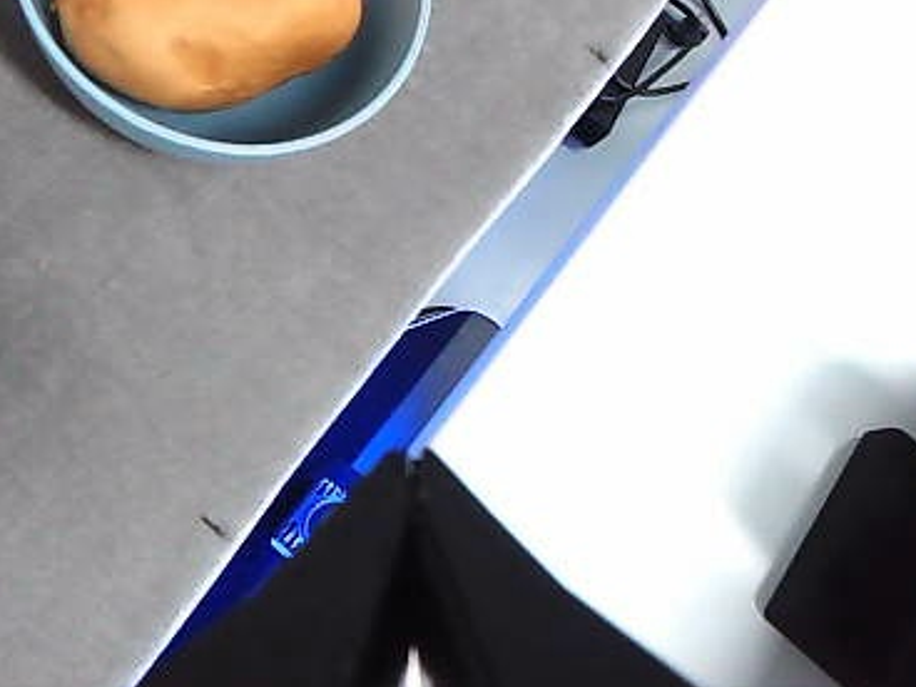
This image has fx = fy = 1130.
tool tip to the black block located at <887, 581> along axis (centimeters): 22.7
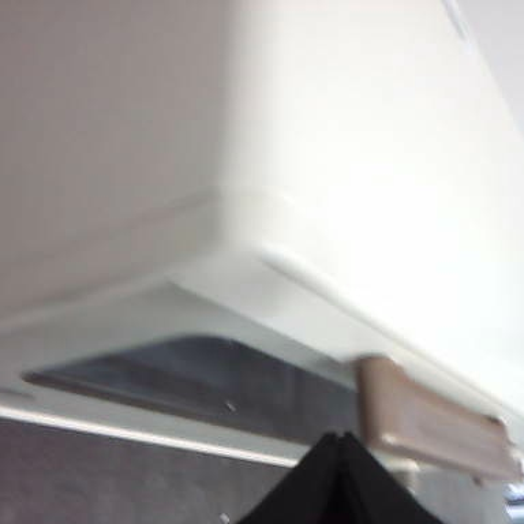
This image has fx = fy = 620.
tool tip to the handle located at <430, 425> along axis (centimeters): 8.0
